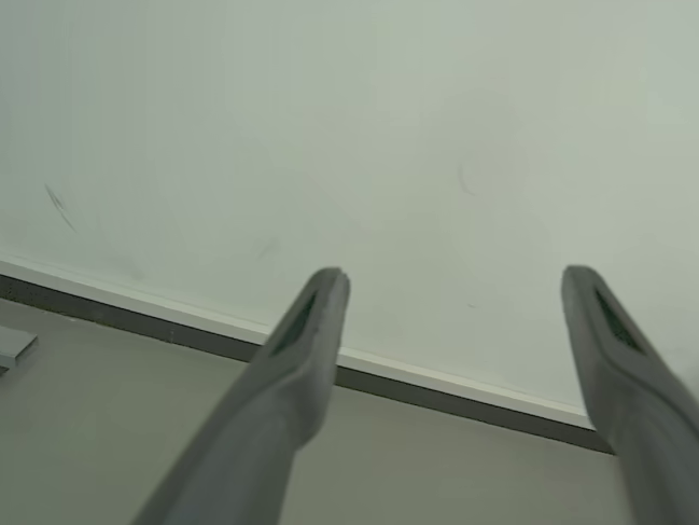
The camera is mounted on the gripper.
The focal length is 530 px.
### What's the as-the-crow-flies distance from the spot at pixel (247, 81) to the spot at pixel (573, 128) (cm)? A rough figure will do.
37

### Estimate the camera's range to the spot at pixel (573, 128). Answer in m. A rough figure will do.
0.56

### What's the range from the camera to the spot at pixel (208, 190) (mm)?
681

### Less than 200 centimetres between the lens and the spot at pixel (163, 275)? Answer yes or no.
Yes

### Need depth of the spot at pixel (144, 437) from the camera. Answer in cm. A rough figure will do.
68

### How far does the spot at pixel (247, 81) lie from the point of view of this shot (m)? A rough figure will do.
0.60

